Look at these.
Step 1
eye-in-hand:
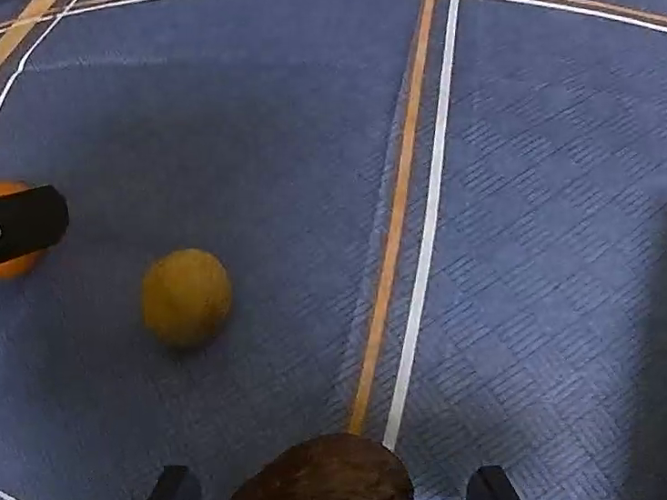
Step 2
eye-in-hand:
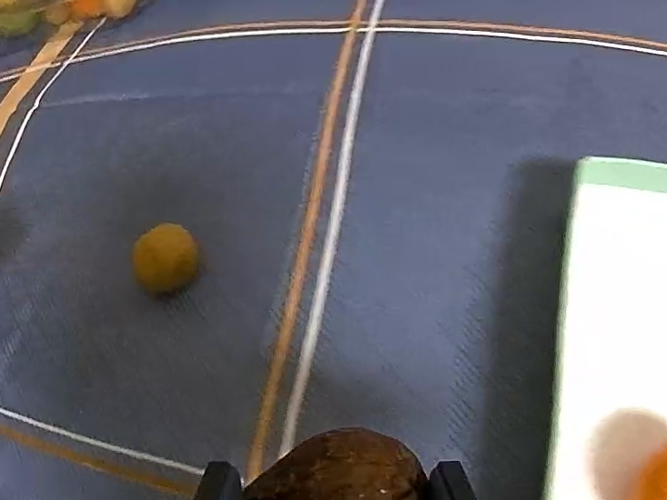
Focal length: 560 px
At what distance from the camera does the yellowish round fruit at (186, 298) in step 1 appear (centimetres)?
14.5
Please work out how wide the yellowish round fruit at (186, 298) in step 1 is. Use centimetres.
2.6
